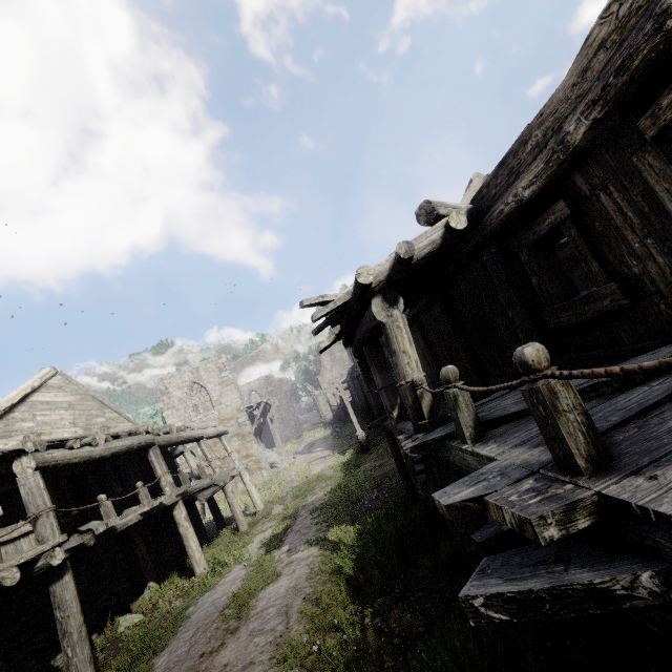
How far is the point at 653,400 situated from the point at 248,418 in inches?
1154

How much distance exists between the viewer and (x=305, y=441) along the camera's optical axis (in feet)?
137

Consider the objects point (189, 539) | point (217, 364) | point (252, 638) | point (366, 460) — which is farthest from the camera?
point (217, 364)

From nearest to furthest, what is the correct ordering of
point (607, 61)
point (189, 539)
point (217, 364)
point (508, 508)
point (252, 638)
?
point (508, 508)
point (607, 61)
point (252, 638)
point (189, 539)
point (217, 364)

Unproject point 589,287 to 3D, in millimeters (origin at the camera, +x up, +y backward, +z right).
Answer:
(2191, -15078, 11379)

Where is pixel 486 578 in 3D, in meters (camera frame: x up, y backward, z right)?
(-1.41, -1.96, 0.88)

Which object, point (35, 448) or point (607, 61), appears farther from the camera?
point (35, 448)

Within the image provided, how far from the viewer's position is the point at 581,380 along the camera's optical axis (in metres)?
3.32

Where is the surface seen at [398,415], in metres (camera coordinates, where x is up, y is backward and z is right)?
(-1.72, -7.30, 1.36)

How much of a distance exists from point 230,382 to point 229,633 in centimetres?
2401

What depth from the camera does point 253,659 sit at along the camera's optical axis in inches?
194

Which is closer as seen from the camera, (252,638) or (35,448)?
(252,638)

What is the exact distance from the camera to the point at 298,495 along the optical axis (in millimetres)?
16609

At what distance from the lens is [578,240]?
3992 millimetres

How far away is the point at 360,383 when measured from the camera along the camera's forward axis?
3250 cm

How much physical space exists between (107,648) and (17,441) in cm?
585

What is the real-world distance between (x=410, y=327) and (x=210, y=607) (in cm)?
916

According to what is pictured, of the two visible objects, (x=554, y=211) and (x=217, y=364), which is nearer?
(x=554, y=211)

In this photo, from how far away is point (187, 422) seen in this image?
1089 inches

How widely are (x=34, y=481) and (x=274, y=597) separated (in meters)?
6.14

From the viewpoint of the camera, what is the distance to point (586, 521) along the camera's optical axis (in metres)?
1.64

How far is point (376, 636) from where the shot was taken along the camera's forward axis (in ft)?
14.9

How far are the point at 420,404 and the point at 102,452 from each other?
989 cm
